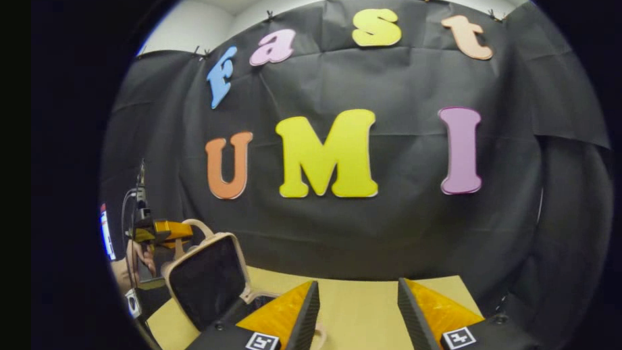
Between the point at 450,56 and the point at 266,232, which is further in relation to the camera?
the point at 266,232

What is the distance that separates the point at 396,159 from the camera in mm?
682

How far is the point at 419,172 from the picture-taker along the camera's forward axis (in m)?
0.654

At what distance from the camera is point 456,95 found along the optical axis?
0.599 meters

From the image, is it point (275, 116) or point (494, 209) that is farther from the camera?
point (275, 116)

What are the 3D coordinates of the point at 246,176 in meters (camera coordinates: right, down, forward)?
(-0.271, -0.004, 0.906)

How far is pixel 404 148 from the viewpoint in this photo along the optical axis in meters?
0.673

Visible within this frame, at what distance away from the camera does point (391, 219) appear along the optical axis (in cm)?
69.1

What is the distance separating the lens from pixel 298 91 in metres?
0.796

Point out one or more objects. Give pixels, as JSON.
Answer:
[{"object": "table", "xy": [362, 326]}, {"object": "suitcase lid", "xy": [206, 278]}]

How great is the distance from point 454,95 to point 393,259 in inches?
27.61

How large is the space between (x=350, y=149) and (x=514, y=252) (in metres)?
0.798

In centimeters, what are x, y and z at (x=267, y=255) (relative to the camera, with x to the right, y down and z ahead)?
(-19.8, 37.9, 89.2)

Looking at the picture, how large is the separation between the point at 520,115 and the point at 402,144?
1.672ft

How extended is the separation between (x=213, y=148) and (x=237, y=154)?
0.533 feet

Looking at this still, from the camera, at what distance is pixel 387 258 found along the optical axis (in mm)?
713

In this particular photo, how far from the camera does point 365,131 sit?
71.3cm
